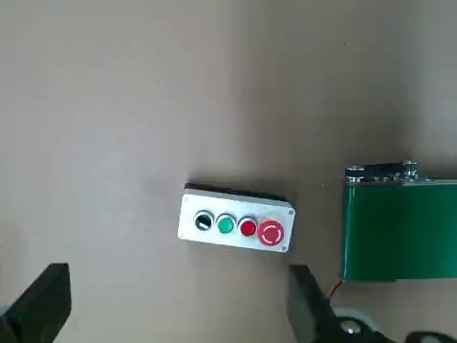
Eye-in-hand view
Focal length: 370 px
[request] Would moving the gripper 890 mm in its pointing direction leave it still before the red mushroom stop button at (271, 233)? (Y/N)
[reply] N
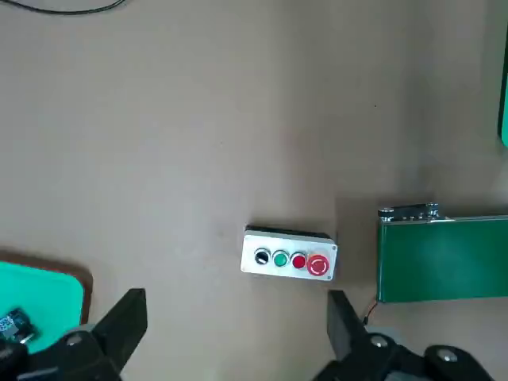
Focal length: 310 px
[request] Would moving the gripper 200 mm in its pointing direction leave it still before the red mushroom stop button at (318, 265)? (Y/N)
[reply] Y
